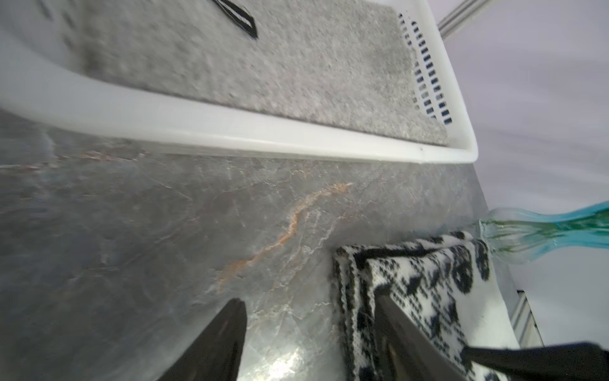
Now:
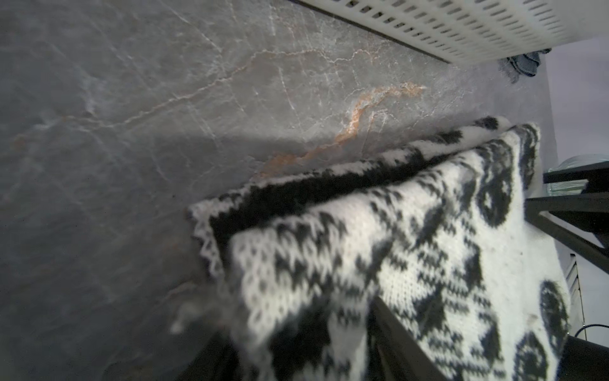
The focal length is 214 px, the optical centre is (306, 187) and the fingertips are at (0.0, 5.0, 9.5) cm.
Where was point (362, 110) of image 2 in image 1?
[299, 213]
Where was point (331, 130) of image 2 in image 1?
[274, 235]
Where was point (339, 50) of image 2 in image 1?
[279, 175]
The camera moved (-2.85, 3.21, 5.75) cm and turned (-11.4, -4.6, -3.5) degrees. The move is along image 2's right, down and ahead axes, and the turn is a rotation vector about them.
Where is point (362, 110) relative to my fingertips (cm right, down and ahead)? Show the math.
Same point in image 1: (299, 213)
Lens distortion: small, but non-square pixels can throw off triangulation
Estimated depth: about 14.6 cm
Right of the camera: about 3.9 cm
Down from the camera: about -5.0 cm
Offset = (right, down, depth) - fingertips = (3.9, -5.0, 14.6) - (0.0, 5.0, 9.5) = (3.9, -10.0, 5.1) cm
Between the fingers? no
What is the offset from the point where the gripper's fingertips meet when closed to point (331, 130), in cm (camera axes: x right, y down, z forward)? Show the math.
Same point in image 1: (274, 235)
Lens distortion: small, but non-square pixels can throw off triangulation
Estimated depth: about 13.0 cm
Right of the camera: about 1.5 cm
Down from the camera: about -3.2 cm
Offset = (right, down, depth) - fingertips = (1.5, -3.2, 13.0) - (0.0, 5.0, 9.5) = (1.5, -8.2, 3.5) cm
Between the fingers? no
